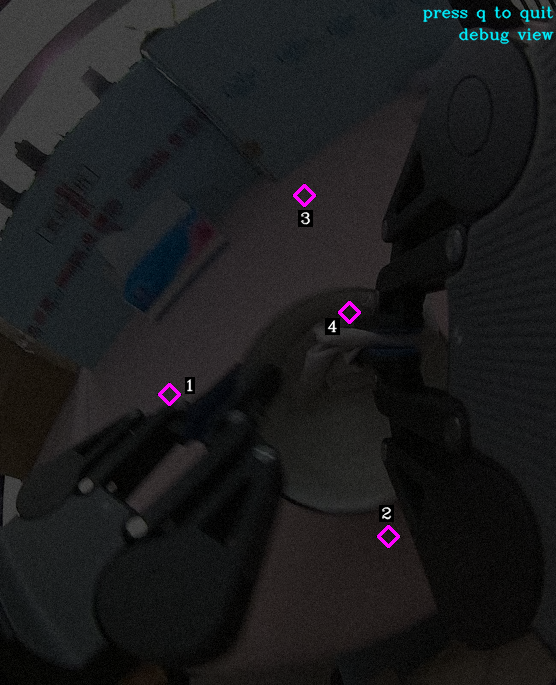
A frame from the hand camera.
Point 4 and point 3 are 27.2 centimetres apart.
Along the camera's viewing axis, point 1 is 33.2 centimetres out.
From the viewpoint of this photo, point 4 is 14.7 centimetres away.
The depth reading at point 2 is 14.6 centimetres.
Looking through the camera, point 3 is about 36.4 centimetres away.
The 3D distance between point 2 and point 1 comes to 26.7 centimetres.
